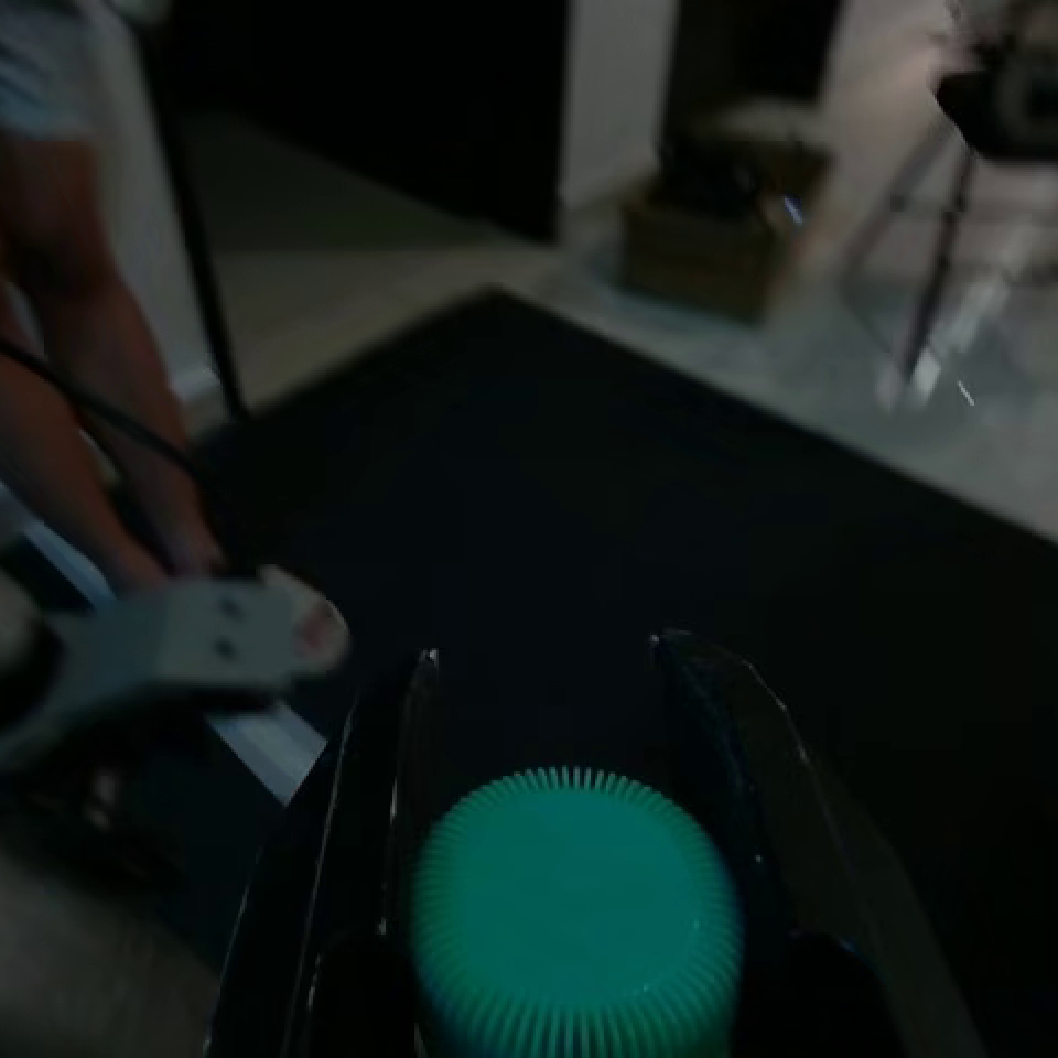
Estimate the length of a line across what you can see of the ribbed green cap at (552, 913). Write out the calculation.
Physical span: about 2.6 cm
Edges: (413, 913), (737, 913)
Span in pixels = 737 - 413 = 324 px
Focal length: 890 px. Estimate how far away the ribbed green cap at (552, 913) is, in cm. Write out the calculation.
Depth = focal length * physical span / span in pixels = 890 * 2.6 / 324 = 7.1 cm
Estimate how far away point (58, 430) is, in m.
0.859
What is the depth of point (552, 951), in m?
0.068
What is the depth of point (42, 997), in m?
0.270
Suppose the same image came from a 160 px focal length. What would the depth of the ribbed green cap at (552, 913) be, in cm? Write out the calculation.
Depth = focal length * physical span / span in pixels = 160 * 2.6 / 324 = 1.3 cm
